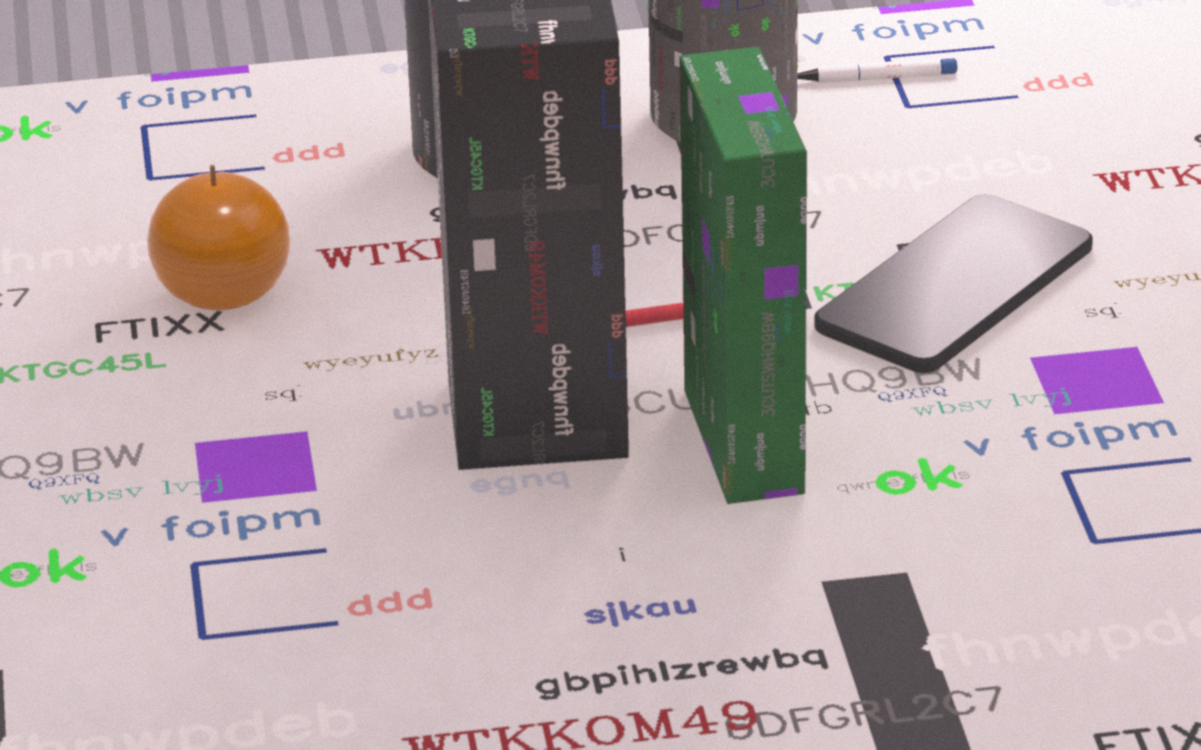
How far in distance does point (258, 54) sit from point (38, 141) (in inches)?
68.18

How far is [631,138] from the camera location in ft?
6.72

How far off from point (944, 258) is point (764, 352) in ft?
0.70

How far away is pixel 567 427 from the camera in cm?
180.3

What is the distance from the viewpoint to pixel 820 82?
2.09 m

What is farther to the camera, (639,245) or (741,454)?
(639,245)

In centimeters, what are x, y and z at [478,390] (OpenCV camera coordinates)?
(-5.2, 0.7, 178.8)

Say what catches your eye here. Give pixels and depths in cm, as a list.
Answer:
- phone (953,283): 191.4 cm
- pen (880,70): 208.8 cm

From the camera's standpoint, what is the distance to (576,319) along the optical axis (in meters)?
1.77

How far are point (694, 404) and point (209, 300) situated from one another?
23.5cm

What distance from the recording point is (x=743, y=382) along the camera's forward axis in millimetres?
1751

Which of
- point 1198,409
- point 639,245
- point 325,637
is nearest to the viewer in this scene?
point 325,637

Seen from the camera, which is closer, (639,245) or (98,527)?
(98,527)

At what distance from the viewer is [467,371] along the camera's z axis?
178.2 centimetres

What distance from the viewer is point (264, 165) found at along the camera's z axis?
6.677 feet

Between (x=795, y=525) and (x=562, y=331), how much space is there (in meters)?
0.13

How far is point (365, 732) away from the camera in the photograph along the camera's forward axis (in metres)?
1.66

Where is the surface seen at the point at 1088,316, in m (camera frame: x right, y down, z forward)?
(0.224, -0.027, 1.903)
